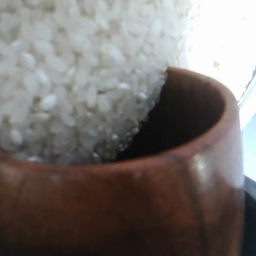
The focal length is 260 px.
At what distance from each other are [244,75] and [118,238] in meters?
0.142

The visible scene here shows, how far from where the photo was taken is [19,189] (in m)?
0.061

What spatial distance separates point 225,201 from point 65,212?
4.1cm

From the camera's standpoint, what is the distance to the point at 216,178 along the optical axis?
2.65 inches

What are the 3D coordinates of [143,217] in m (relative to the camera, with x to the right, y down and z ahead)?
(0.003, 0.020, 0.061)

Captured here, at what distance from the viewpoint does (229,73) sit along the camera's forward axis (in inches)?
6.04

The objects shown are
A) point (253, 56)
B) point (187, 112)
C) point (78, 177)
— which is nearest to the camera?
point (78, 177)

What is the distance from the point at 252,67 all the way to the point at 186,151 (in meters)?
0.130

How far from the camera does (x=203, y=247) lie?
0.231 ft

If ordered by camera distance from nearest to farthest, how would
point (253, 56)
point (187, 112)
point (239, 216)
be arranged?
point (239, 216) < point (187, 112) < point (253, 56)

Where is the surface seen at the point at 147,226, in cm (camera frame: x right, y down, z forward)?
(0.4, 2.2, 6.2)

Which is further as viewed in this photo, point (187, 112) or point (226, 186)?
point (187, 112)

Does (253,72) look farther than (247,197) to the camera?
Yes

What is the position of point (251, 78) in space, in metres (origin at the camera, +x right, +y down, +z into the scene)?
(0.081, -0.033, 0.178)

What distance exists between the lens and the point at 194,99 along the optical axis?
0.100m

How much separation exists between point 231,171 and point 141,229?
0.028 meters

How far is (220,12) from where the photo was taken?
0.359 ft

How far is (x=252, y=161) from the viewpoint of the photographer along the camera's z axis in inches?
22.99

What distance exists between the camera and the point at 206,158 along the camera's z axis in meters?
0.064

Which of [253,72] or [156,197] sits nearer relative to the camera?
[156,197]

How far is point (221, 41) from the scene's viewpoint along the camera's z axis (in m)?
0.124

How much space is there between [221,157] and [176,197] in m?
0.016
